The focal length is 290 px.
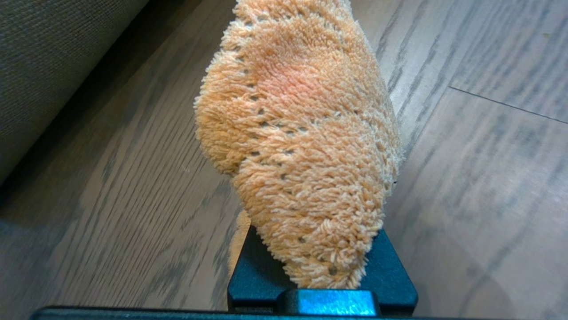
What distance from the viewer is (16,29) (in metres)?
0.21

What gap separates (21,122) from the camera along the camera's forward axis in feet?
0.82

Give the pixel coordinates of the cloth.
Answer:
(297, 146)

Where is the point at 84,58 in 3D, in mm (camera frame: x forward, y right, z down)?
(246, -173, -86)

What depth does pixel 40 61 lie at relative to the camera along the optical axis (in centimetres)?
22.6

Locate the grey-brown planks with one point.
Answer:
[488,200]

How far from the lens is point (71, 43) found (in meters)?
0.23

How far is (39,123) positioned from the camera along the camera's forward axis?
10.32 inches

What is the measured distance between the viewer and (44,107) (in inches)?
9.96

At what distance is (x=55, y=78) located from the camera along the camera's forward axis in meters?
0.24

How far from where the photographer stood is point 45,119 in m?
0.26
